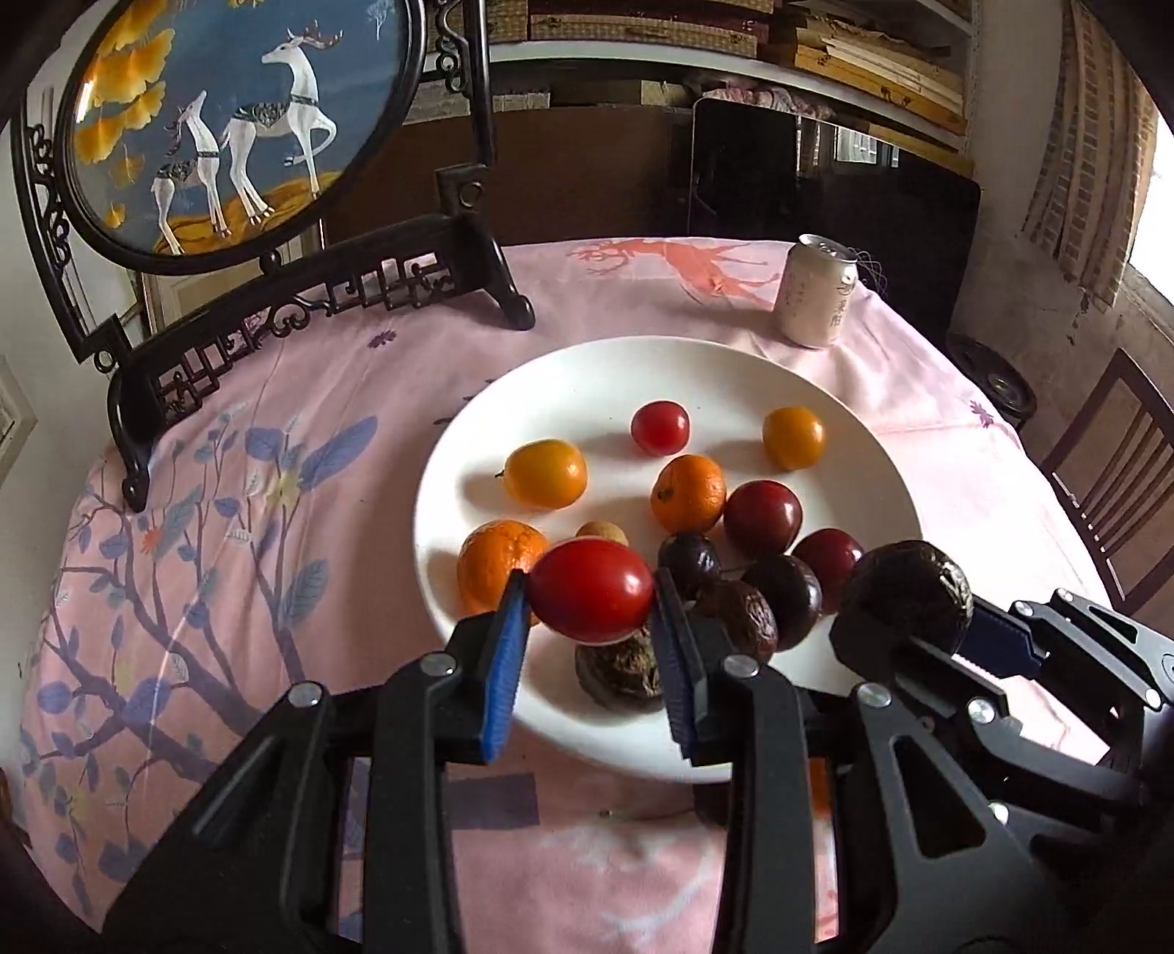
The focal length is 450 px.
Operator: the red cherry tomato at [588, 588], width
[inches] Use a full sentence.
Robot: The red cherry tomato at [588, 588] is approximately 1.2 in in width.
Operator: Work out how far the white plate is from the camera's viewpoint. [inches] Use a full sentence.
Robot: Seen from the camera, the white plate lies at a depth of 10.8 in.
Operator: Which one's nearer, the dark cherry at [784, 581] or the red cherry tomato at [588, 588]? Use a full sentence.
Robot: In the comparison between the dark cherry at [784, 581] and the red cherry tomato at [588, 588], the closer to the camera is the red cherry tomato.
